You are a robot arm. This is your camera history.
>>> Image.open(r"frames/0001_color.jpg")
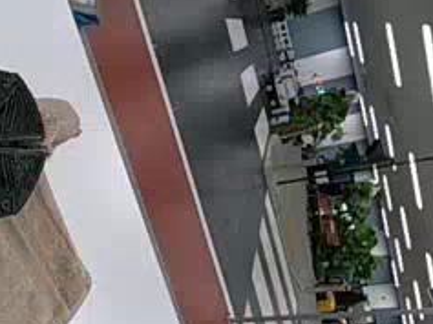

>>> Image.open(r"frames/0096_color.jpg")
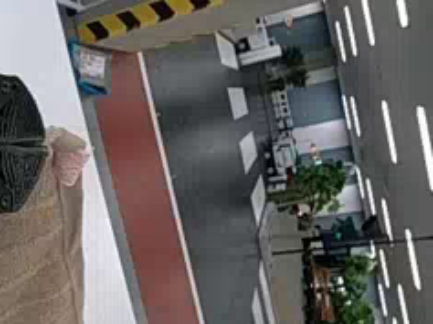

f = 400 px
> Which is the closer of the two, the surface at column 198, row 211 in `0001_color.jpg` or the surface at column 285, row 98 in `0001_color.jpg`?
The closer one is the surface at column 198, row 211 in `0001_color.jpg`.
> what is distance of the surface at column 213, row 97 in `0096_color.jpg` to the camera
5.36 m, roughly.
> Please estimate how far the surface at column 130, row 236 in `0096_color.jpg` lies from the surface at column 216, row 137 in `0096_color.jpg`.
The distance is about 2.88 m.
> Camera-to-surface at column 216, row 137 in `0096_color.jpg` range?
Depth: 5.07 m.
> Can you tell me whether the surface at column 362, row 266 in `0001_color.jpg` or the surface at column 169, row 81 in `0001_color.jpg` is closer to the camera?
The surface at column 169, row 81 in `0001_color.jpg` is closest.
